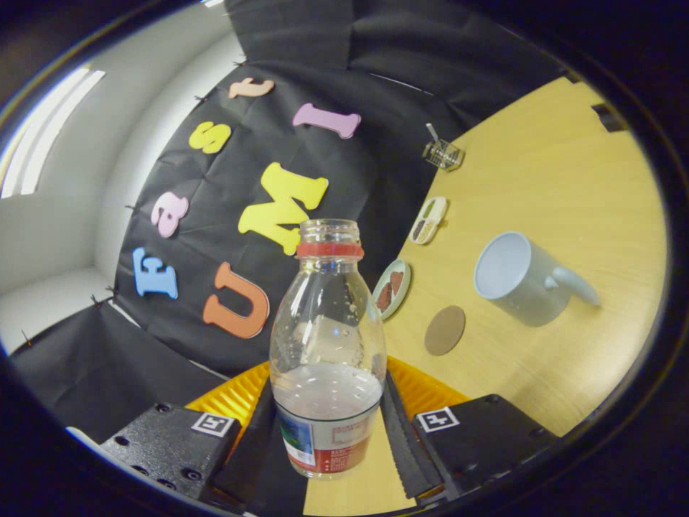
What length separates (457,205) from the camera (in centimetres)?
53.7

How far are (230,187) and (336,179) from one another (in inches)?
17.77

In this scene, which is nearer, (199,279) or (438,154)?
(438,154)

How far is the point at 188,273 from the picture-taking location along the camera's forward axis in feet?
2.902

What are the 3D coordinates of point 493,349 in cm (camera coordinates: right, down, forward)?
(17.9, 11.9, 21.7)

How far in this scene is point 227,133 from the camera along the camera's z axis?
86.7cm

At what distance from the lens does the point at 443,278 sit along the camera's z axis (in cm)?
43.3

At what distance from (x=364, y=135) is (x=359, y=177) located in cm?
23.5

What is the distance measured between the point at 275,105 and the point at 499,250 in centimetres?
115.2

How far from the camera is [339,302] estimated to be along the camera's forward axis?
9.0 centimetres

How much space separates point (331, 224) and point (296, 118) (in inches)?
41.09

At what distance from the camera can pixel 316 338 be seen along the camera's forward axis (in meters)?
0.086

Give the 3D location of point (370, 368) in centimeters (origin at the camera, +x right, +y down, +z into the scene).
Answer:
(1.2, 5.2, 8.9)

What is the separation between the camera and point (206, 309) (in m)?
0.879

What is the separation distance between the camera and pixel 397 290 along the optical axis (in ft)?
1.809

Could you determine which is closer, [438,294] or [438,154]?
[438,294]

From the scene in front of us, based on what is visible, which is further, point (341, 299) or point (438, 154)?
point (438, 154)
